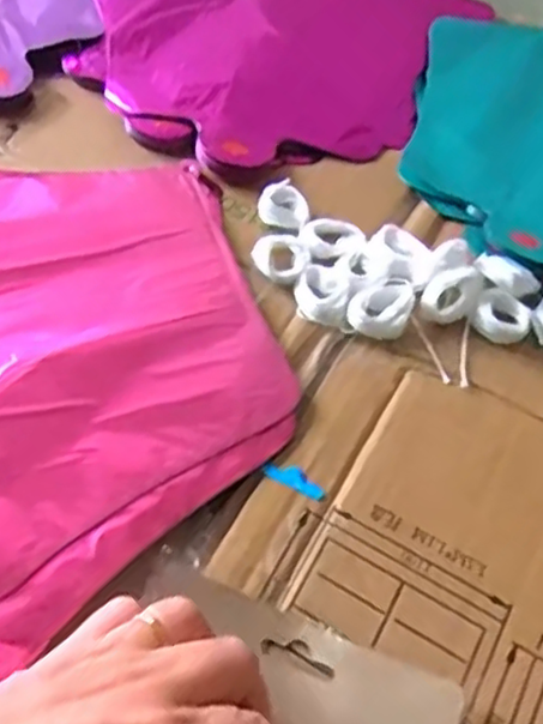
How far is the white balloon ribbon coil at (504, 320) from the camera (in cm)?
36.8
